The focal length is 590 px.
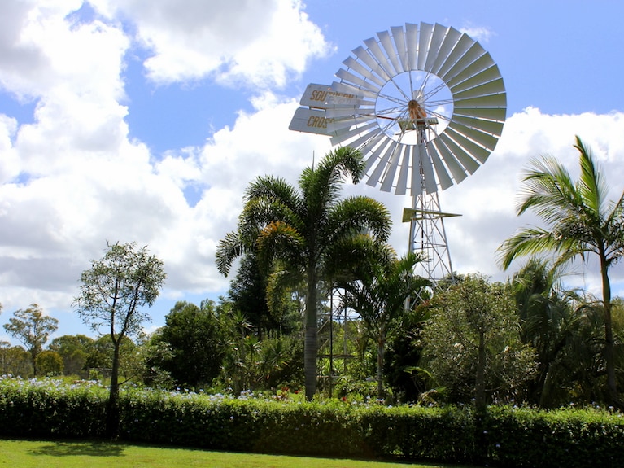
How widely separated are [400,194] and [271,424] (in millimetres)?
14363

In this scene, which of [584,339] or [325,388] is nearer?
[584,339]

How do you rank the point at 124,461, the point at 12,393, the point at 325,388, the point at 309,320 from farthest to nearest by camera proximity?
1. the point at 325,388
2. the point at 309,320
3. the point at 12,393
4. the point at 124,461

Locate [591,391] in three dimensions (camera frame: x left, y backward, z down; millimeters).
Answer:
(-6678, -13952, 3757)

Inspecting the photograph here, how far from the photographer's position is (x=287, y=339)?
92.3 feet

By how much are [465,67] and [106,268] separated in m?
15.2

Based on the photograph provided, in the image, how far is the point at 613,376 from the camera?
11.5 metres

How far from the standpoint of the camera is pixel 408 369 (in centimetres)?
1804

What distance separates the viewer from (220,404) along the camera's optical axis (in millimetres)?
12637

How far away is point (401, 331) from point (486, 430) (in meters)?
9.39

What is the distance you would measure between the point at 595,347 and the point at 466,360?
142 inches

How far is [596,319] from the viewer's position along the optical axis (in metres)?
13.5

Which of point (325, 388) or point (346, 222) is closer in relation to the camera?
point (346, 222)

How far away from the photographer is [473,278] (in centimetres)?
1245

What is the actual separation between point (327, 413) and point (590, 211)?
6.79 meters

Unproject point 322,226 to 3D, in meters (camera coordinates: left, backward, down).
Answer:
(-0.30, -16.78, -0.21)

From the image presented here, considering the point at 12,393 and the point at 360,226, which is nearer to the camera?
the point at 12,393

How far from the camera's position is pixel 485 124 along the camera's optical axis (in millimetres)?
22196

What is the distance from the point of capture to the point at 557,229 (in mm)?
12237

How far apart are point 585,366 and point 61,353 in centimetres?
6823

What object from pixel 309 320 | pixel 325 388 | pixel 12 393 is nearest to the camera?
pixel 12 393

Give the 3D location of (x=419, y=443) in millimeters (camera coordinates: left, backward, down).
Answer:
(-2137, -11645, 4159)

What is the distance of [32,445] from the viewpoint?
11967mm
